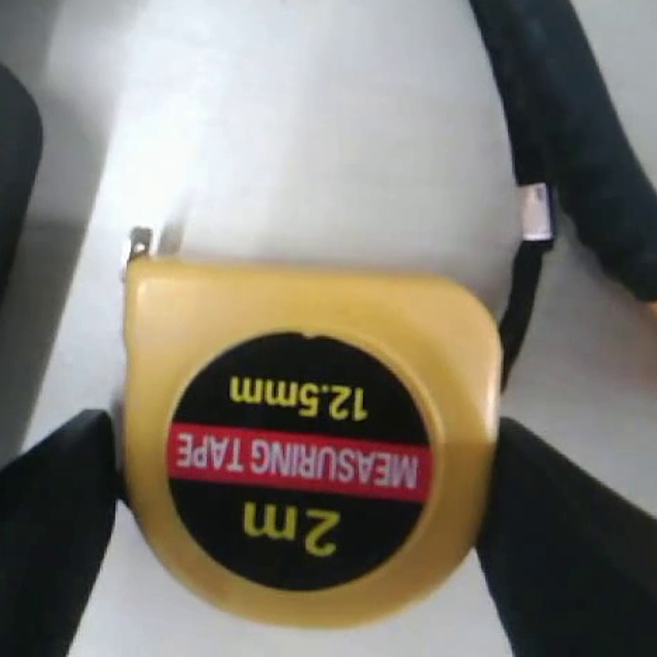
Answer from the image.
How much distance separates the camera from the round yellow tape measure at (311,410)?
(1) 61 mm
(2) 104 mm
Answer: 2
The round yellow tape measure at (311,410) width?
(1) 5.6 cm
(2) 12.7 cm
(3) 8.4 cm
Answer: 1
